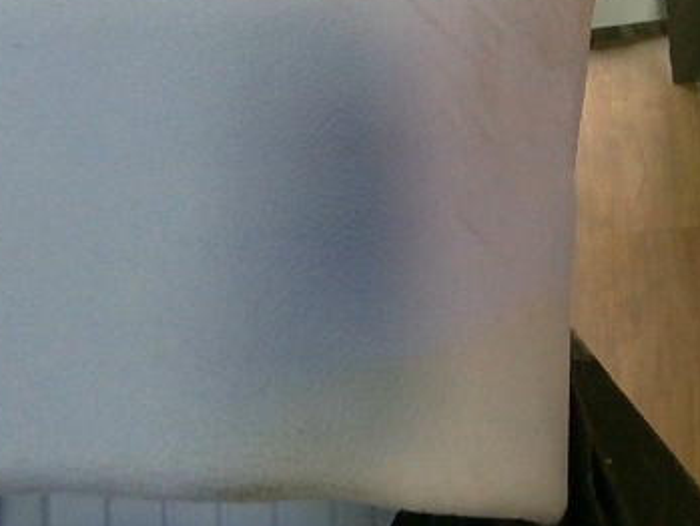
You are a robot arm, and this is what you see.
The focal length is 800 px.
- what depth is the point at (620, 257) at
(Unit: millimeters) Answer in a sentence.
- From where the picture was taken, the point at (620, 257) is about 788 millimeters away.
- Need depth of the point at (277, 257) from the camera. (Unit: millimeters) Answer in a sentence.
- Along the camera's viewing axis, the point at (277, 257) is 67 millimeters out.
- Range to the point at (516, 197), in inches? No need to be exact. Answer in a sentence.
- Seen from the camera, the point at (516, 197) lies at a depth of 3 inches.
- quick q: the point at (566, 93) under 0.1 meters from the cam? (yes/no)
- yes
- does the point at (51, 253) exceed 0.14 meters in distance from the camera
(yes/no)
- no
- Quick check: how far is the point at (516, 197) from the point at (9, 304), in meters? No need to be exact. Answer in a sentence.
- Measured in 3D, the distance from the point at (516, 197) to the point at (9, 304) is 0.04 meters.
